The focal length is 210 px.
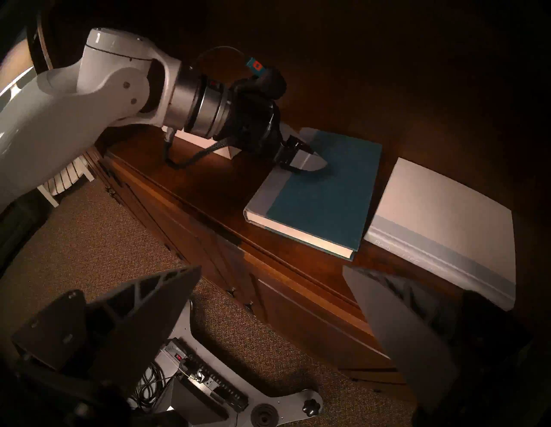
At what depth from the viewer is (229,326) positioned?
91.4cm

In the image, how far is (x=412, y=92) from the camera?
285mm

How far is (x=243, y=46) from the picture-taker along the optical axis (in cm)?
39.0

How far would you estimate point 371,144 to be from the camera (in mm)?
376

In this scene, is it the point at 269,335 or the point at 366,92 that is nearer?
the point at 366,92

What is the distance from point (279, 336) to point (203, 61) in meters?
1.02

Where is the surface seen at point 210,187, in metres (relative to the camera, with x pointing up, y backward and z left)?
(0.044, -0.371, 0.110)

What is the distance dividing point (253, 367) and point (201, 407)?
0.878 ft

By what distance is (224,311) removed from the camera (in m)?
0.95

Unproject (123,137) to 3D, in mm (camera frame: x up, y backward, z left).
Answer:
(195, -501, 390)

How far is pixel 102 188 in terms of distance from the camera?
1.53 metres

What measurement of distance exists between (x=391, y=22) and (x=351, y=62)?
0.09m

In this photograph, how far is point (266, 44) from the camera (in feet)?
1.19

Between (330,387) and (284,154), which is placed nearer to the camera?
(284,154)

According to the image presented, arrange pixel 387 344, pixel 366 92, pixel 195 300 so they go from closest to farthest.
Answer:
pixel 387 344 → pixel 366 92 → pixel 195 300

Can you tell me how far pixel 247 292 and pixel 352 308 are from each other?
287 mm

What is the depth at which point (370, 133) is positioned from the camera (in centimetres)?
37.4

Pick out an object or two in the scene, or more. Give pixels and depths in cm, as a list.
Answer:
- blue book (321, 197): 30.1 cm
